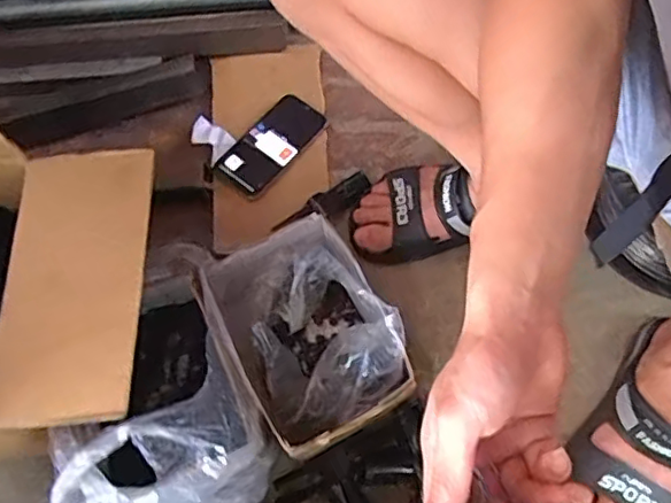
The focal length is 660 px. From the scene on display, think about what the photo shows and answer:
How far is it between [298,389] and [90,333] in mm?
205

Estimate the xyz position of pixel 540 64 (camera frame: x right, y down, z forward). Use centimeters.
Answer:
(12.0, -10.9, 37.8)

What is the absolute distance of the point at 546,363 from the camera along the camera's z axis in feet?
1.255

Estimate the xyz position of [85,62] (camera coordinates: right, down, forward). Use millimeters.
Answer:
(-329, -249, 879)

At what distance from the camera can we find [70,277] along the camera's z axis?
2.038 feet

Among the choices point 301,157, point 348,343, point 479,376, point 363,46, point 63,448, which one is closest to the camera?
point 479,376

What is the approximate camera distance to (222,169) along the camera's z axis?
804 millimetres

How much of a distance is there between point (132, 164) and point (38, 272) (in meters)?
0.133

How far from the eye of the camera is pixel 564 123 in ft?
1.242

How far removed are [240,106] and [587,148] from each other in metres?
0.562

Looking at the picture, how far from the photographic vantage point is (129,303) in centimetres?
60.4

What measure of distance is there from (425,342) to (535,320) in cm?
35.6

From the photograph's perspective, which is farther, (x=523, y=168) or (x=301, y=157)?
(x=301, y=157)

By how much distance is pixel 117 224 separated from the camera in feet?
2.069

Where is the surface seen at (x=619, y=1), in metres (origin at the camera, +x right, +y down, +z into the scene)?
(0.170, -0.149, 0.385)

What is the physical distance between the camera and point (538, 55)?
378 mm

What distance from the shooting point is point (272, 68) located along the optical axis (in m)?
0.872

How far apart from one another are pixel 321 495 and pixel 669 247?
0.420m

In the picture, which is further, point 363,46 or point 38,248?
point 38,248

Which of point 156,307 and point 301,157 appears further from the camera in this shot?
point 301,157

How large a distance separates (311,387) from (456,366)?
314 millimetres

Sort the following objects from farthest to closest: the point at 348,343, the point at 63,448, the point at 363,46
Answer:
the point at 348,343
the point at 63,448
the point at 363,46

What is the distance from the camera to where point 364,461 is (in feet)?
2.132
